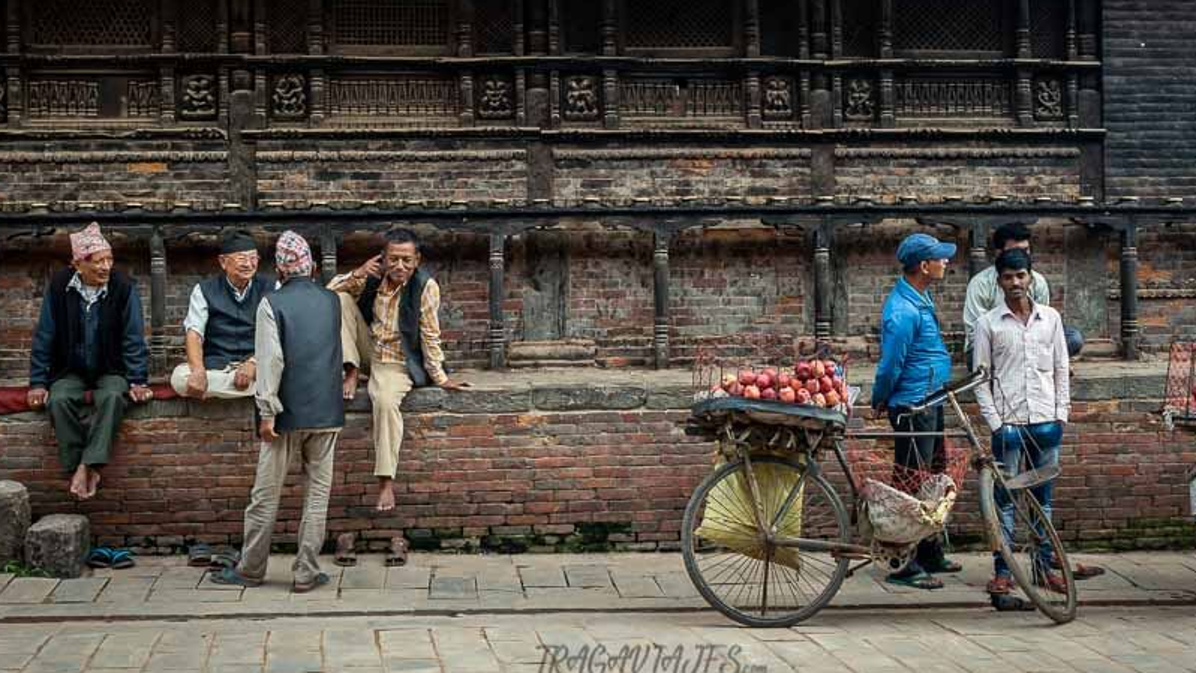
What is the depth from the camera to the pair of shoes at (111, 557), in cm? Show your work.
Opposite edges: (88, 556), (134, 559)
Real span across the view: about 24.8 cm
Span in pixels = sqrt((134 - 88)^2 + (559 - 556)^2) = 46 px
Focal length: about 1590 px
Depth = focal length * real span / span in pixels = 1590 * 24.8 / 46 = 857.2 cm
